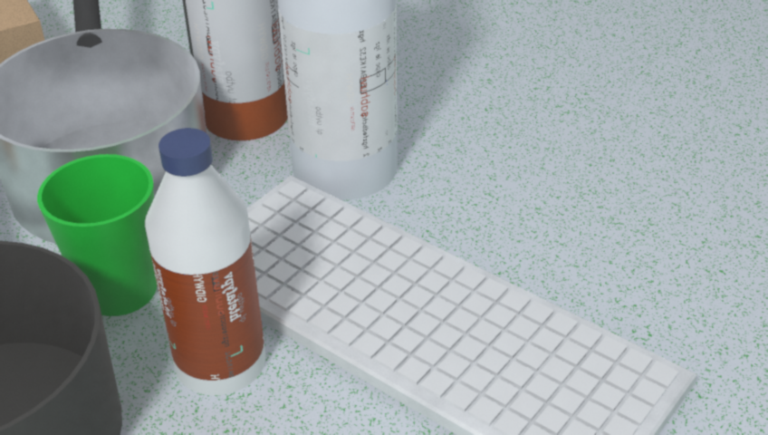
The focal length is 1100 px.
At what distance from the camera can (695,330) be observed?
2.551 ft

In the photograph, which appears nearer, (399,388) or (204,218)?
(204,218)

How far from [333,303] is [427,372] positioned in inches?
3.59

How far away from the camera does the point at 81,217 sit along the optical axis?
2.620 feet

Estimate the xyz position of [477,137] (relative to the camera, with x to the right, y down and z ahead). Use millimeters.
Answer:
(81, -69, 955)

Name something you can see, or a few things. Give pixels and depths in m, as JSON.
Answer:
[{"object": "bottle", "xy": [205, 269], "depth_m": 0.665}, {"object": "cup", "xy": [110, 241], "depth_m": 0.740}]

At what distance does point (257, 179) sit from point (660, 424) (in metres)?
0.389

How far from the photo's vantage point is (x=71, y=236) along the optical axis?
735 mm

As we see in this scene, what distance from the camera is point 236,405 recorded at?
0.732 metres

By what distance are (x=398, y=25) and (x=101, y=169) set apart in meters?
0.409

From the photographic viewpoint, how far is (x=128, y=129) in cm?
96.5

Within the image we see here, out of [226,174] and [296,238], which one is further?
[226,174]

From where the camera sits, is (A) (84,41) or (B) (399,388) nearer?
(B) (399,388)

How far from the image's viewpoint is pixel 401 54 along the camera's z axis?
105.7cm

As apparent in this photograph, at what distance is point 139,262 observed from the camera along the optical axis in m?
0.770

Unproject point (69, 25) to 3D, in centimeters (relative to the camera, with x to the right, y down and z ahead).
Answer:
(-31.6, -19.3, 110.8)

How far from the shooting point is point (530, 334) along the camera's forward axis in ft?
2.472

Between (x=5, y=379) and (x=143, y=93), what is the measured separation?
11.89 inches
